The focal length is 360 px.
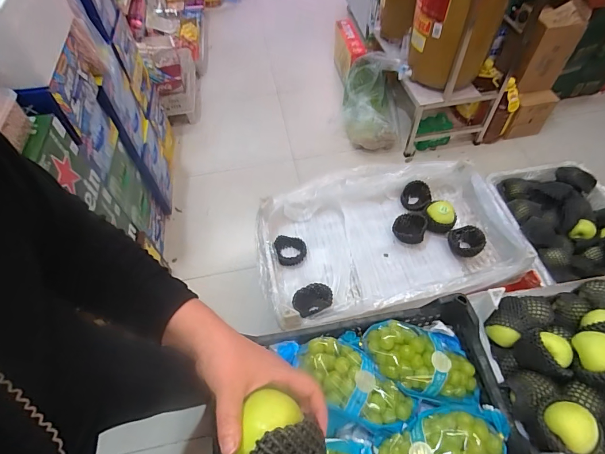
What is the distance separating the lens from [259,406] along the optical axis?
336 millimetres

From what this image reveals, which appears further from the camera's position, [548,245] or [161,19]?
[161,19]

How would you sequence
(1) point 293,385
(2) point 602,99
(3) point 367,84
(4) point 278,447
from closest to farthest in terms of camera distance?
(4) point 278,447 → (1) point 293,385 → (3) point 367,84 → (2) point 602,99

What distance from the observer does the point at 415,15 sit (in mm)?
1478

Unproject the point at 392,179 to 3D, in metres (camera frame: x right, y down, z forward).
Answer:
(0.278, -0.145, 1.110)

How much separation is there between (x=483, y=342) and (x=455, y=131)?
1349mm

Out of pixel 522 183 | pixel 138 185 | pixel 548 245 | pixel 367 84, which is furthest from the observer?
pixel 367 84

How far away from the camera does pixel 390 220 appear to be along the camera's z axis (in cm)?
110.1

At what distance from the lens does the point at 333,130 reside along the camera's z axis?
1.968 meters

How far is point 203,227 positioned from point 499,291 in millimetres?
1413

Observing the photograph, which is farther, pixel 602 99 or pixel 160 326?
pixel 602 99

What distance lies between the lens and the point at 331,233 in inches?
42.47

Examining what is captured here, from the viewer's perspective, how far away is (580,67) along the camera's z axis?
1.921 metres

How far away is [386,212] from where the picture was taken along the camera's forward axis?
1116 millimetres

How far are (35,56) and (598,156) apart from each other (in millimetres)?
2385

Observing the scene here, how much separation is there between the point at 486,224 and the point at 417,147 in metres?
0.881

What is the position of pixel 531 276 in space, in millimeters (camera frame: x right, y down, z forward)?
(637, 139, 995)

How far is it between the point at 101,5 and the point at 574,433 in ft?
5.692

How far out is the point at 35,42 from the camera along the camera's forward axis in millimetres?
856

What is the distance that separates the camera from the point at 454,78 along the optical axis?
5.362ft

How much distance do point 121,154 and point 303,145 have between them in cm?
107.9

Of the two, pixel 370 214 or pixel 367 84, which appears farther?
pixel 367 84

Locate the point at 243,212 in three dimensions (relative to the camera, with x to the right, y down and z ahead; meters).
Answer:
(-0.295, -0.074, 1.850)
